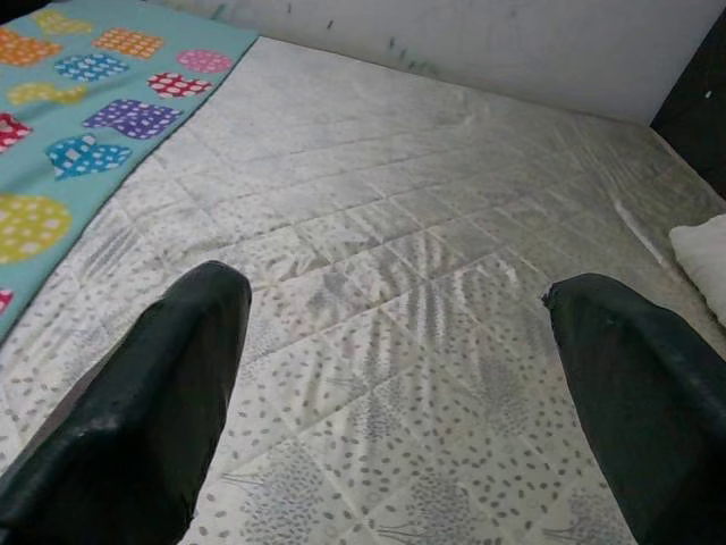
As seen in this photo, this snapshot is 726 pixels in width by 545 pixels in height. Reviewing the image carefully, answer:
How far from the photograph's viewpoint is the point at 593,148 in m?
1.189

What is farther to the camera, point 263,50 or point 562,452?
point 263,50

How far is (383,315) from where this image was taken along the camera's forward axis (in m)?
0.598

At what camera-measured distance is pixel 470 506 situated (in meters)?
0.436

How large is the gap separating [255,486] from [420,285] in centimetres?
34.5

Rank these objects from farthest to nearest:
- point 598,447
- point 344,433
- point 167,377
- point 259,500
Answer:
point 344,433 → point 259,500 → point 598,447 → point 167,377

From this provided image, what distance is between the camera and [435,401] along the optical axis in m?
0.515

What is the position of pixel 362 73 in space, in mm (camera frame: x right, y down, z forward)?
(-6, -533, 1255)

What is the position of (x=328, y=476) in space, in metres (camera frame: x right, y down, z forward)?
(-0.034, 0.191, 0.429)

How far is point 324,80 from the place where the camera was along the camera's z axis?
45.79 inches

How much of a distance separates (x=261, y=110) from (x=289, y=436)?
0.726 m

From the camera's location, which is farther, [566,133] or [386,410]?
[566,133]

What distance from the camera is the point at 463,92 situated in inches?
51.49

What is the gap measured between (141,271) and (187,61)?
0.694 m

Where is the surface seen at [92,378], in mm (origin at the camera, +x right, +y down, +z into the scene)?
(-35, 14, 60)

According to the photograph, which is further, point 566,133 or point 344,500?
point 566,133

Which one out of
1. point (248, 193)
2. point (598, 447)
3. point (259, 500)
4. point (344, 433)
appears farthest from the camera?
point (248, 193)

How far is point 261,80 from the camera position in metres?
1.080

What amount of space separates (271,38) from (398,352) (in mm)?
1117

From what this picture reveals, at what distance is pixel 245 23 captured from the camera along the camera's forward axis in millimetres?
1321

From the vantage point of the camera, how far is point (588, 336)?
8.7 centimetres

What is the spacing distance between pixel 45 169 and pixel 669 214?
1.175 meters

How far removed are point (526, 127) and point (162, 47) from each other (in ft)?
3.012
